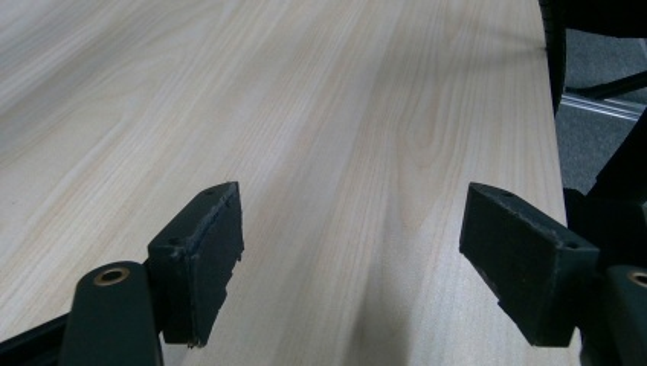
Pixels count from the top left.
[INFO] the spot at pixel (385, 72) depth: 0.211 meters.
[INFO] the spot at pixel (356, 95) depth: 0.198 meters.
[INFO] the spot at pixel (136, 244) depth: 0.139 meters.
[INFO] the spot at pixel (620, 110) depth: 1.114 meters.
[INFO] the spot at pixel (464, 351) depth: 0.120 meters.
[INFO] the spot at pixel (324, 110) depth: 0.189 meters.
